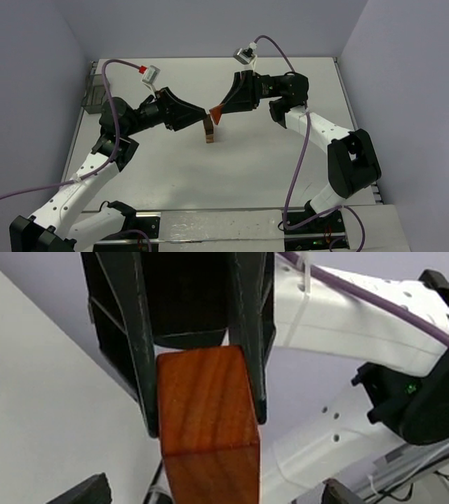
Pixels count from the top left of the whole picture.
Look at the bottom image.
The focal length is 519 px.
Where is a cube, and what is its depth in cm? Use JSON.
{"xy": [208, 433], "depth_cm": 15.6}
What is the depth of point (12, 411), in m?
0.60
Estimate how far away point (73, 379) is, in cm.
72.6
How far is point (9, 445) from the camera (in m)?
0.57
